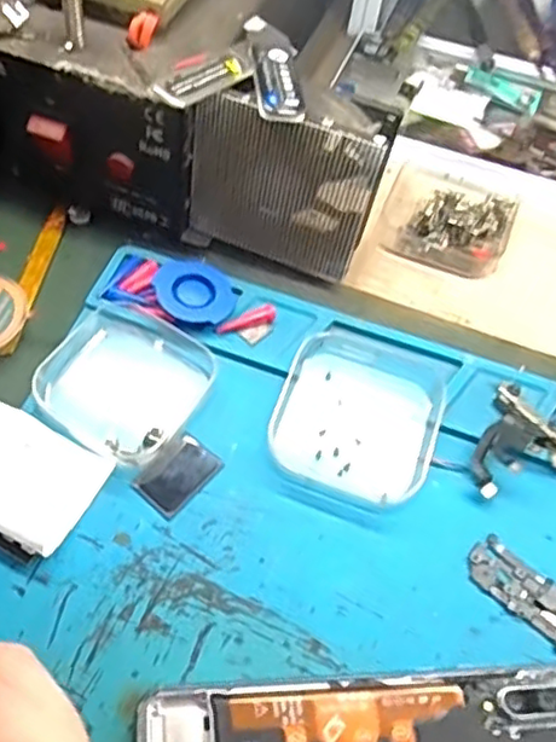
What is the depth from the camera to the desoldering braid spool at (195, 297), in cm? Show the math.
Edges: (154, 294), (237, 294)
Real span across the view: about 3.8 cm
Span in pixels = 237 - 154 = 83 px
Focal length: about 720 px
Depth = focal length * real span / span in pixels = 720 * 3.8 / 83 = 33.0 cm
